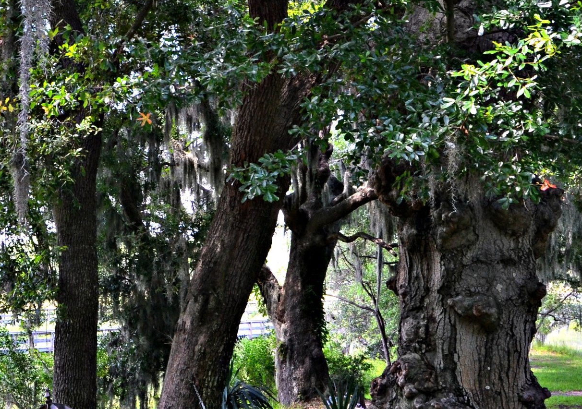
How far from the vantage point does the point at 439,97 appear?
10.2 ft

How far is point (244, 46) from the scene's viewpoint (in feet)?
12.7

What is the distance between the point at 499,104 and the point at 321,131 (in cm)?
137

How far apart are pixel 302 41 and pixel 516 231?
1.28m

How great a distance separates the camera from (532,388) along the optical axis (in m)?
3.69

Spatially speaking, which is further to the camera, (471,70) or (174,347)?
(174,347)

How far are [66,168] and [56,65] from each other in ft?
2.77

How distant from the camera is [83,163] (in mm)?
5957

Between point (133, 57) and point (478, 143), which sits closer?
point (478, 143)

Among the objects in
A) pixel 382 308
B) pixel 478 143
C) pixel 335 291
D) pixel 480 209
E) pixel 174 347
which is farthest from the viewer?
pixel 335 291

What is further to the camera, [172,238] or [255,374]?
[255,374]

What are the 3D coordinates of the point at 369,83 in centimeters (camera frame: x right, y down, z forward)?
(32, -49, 338)

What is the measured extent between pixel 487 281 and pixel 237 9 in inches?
104

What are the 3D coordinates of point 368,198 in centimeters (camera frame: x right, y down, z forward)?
(79, -6, 851)

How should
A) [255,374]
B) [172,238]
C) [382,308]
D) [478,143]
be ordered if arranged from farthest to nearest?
[382,308]
[255,374]
[172,238]
[478,143]

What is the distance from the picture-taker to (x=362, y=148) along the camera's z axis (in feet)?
11.3

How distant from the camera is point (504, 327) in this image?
11.7ft

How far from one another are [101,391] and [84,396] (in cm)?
370

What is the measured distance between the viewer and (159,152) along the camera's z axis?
10252mm

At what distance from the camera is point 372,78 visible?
3404mm

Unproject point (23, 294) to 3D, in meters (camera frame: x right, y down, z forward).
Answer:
(-2.00, 0.67, 6.04)

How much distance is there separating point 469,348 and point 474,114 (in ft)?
3.81

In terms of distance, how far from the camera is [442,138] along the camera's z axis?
3.06 meters
